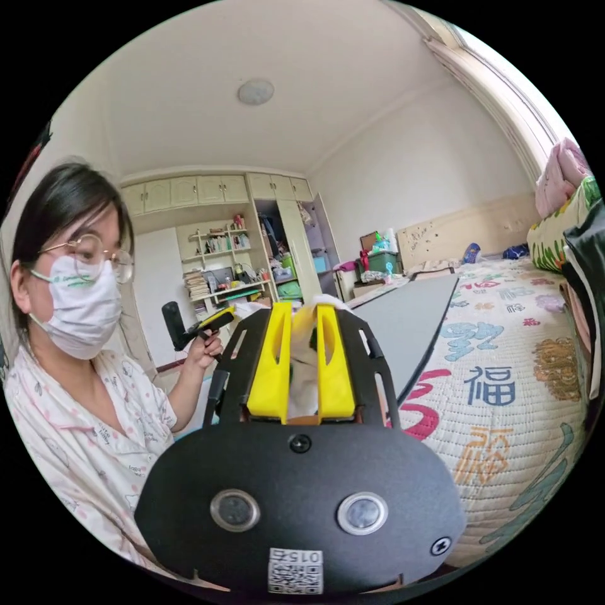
Find the difference in distance from the camera, pixel (x=236, y=239) versus pixel (x=378, y=161). (Unit: m)
1.11m.
Find the difference in distance from the camera, pixel (x=322, y=174) versus pixel (x=144, y=266). (Unit: m)
0.91m.
Find the difference in distance from the camera, pixel (x=307, y=230) versus pixel (x=362, y=280). (Unit: m)
1.18m.
3m: is pixel (x=322, y=276) farther than that from the camera? (Y/N)
Y.
Distance, pixel (x=362, y=280) to pixel (x=236, y=239) (m)?
2.80m.
